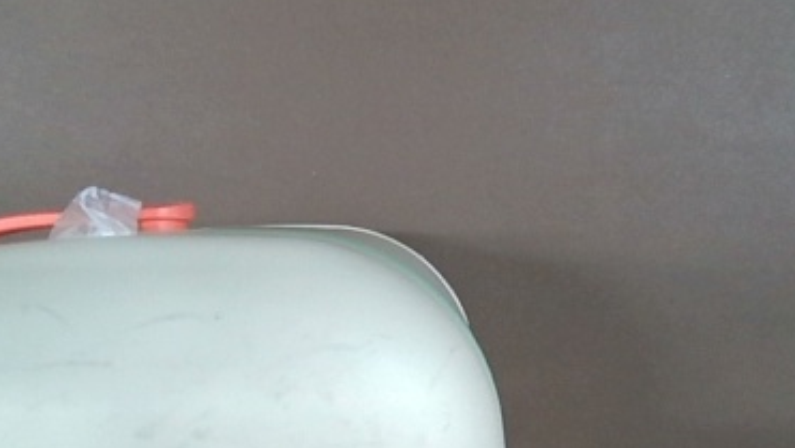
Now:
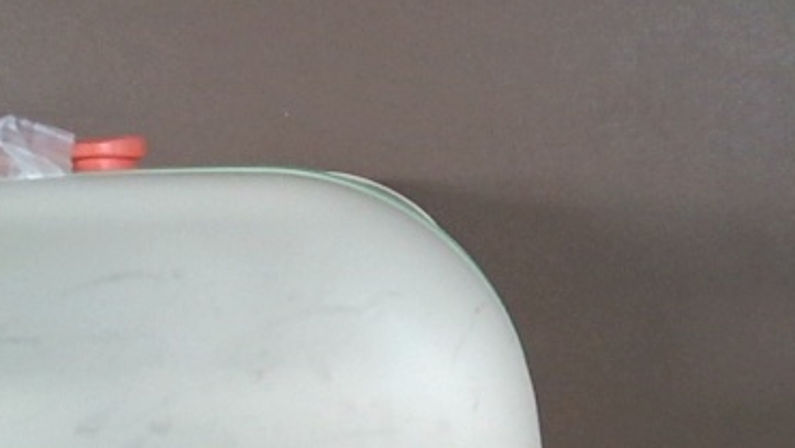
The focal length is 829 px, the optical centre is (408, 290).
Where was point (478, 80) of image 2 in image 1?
[483, 148]
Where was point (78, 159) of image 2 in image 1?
[142, 221]
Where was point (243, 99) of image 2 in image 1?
[276, 159]
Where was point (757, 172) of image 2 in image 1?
[730, 234]
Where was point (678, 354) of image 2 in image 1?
[657, 395]
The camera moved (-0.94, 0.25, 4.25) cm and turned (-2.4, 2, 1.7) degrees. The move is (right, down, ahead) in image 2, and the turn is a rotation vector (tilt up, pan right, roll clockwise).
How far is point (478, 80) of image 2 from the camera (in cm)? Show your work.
Match in image 1: (483, 148)
Lens distortion: small
Without the rotation = (483, 148) rotated by (2.4, -2, -1.7) degrees = (450, 111)
Shift in y = 111 - 80 = 31 px
Pixels from centre = 111 - 290 = -179 px
Depth = (focal length * move down - pixels from centre * move ahead) / shift = (829 * 0.25 - (-179) * 4.25) / 31 = (207.25 - (-760.75)) / 31 = 968 / 31 = 31.2 cm
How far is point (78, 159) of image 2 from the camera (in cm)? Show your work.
Match in image 1: (142, 221)
Lens distortion: small
Without the rotation = (142, 221) rotated by (2.4, -2, -1.7) degrees = (106, 193)
Shift in y = 193 - 159 = 34 px
Pixels from centre = 193 - 290 = -97 px
Depth = (focal length * move down - pixels from centre * move ahead) / shift = (829 * 0.25 - (-97) * 4.25) / 34 = (207.25 - (-412.25)) / 34 = 619.5 / 34 = 18.2 cm
